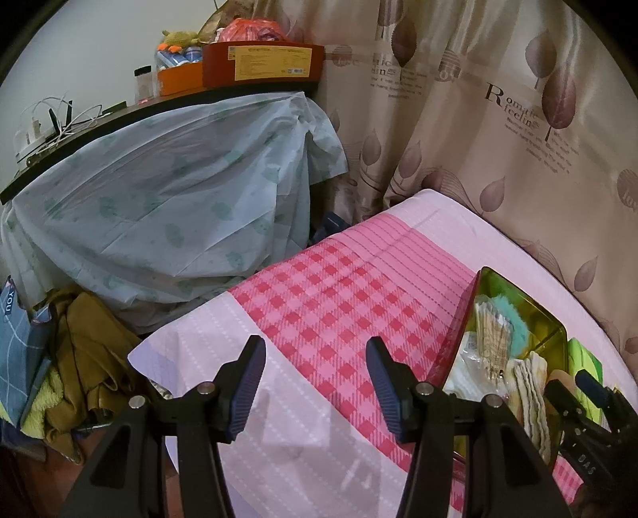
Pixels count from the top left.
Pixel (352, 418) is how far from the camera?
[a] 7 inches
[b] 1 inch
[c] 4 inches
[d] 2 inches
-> a
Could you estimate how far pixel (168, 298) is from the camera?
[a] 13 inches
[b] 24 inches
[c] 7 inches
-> b
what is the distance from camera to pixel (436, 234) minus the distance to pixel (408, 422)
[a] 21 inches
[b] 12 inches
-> b
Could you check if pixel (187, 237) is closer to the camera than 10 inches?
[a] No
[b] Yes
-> a
